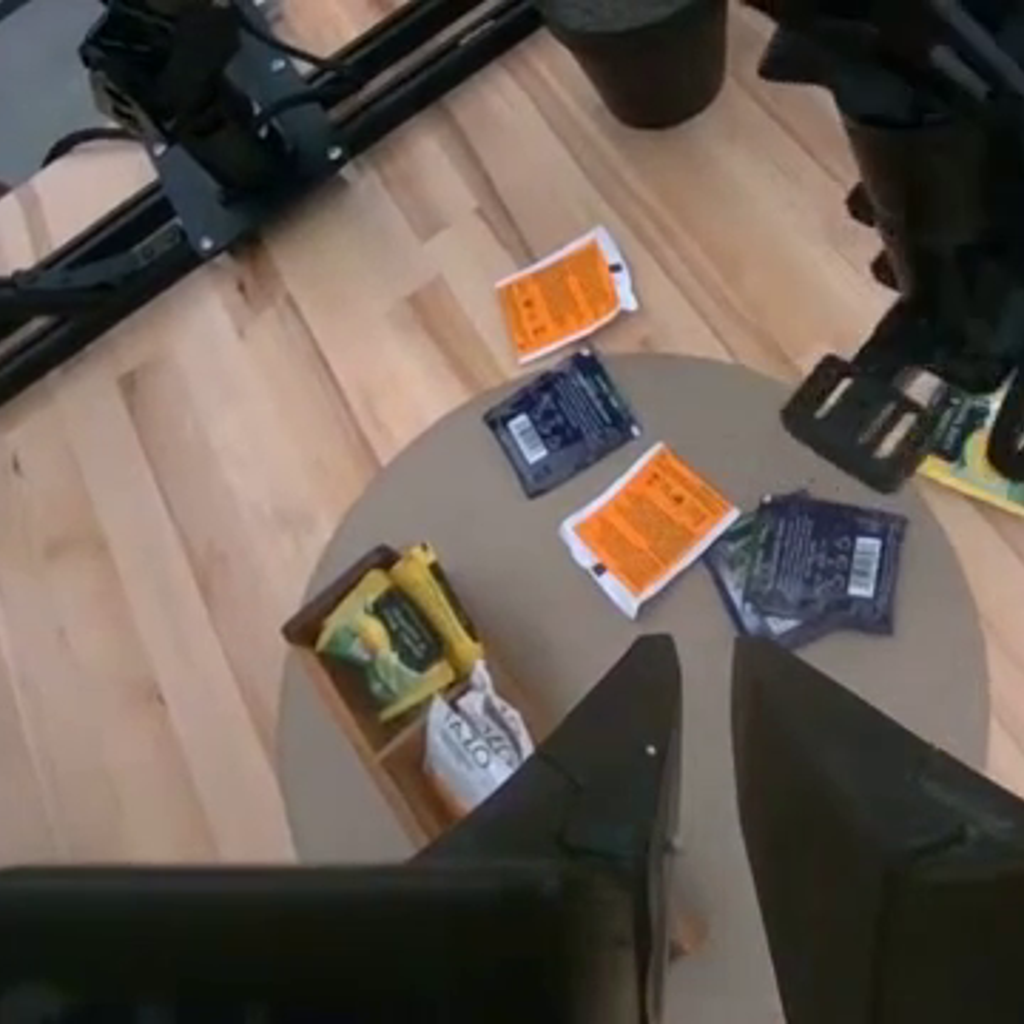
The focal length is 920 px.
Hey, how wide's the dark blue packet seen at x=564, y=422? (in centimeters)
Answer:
7.4 cm
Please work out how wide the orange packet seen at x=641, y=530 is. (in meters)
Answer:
0.079 m
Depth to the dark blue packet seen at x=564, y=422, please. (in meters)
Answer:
0.533 m
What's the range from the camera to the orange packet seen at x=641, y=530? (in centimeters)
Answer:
50.0 cm
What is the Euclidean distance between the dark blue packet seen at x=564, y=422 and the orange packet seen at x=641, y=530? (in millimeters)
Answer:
83 mm
